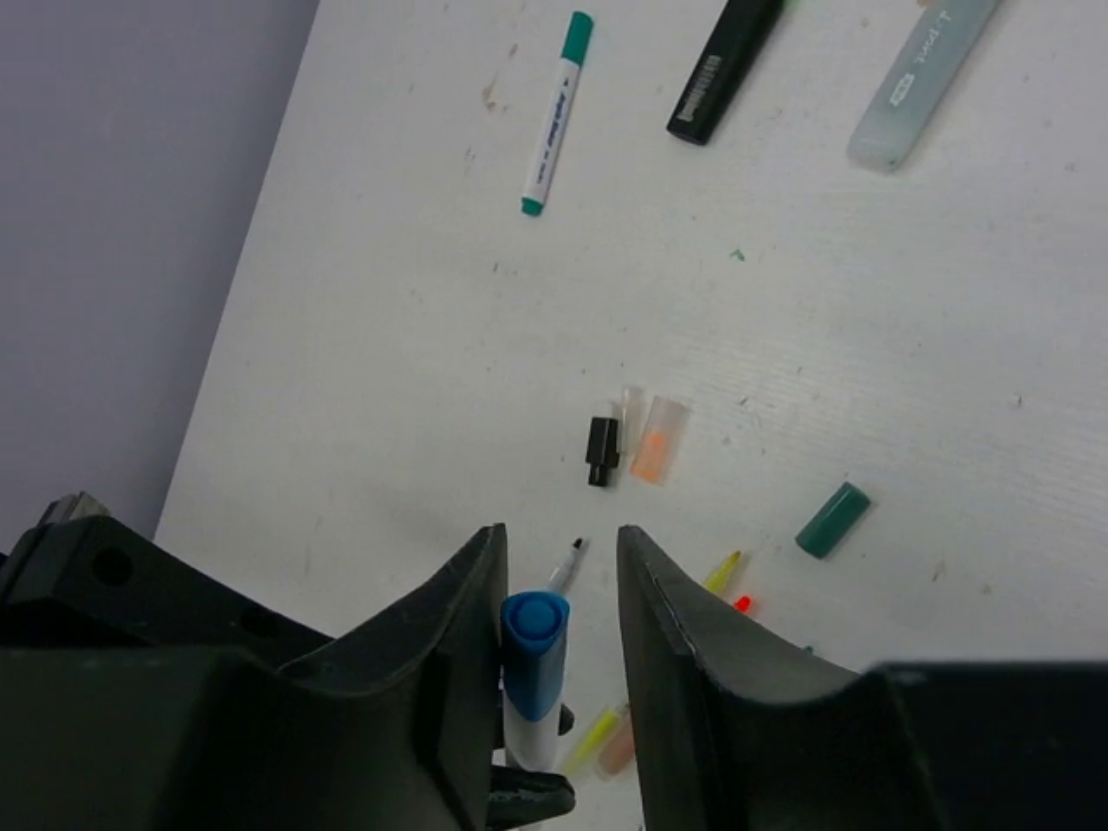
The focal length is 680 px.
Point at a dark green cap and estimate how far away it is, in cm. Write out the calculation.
Pixel: (831, 521)
Edges: (807, 551), (861, 490)
Apparent span = sqrt((861 - 807)**2 + (551 - 490)**2) = 81 px
Physical span ~ 3.1 cm
Distance from the camera = focal length * physical span / apparent span = 680 * 3.1 / 81 = 26.0 cm
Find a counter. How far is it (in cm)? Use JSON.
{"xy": [435, 347], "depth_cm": 43.5}
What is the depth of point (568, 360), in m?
0.363
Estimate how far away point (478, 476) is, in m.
0.390
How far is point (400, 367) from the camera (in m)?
0.454
